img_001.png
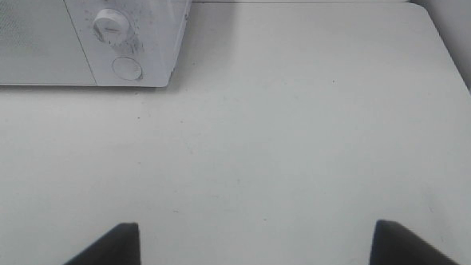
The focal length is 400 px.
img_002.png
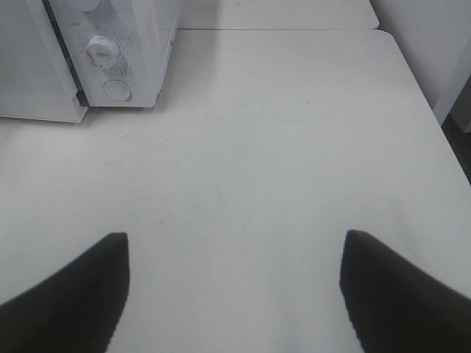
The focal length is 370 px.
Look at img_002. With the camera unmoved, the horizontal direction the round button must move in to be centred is right.
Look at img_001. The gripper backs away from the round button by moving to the right.
